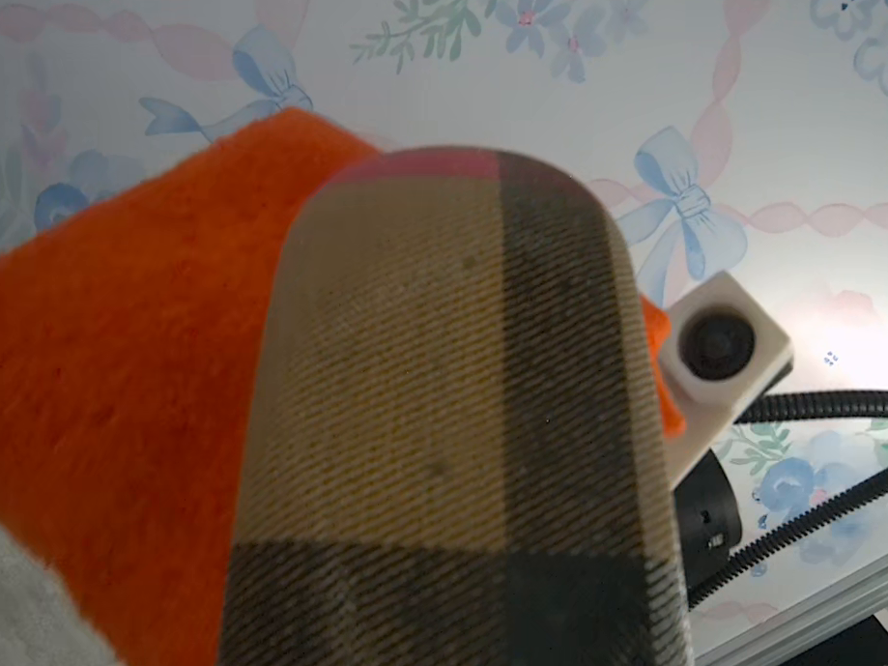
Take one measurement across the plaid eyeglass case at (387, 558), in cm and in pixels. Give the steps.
True span: about 5.6 cm
Edges: (230, 559), (678, 558)
Span in pixels = sqrt((678 - 230)^2 + (559 - 558)^2) = 448 px
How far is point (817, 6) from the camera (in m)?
0.579
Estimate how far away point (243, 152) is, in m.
0.151
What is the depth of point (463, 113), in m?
0.616
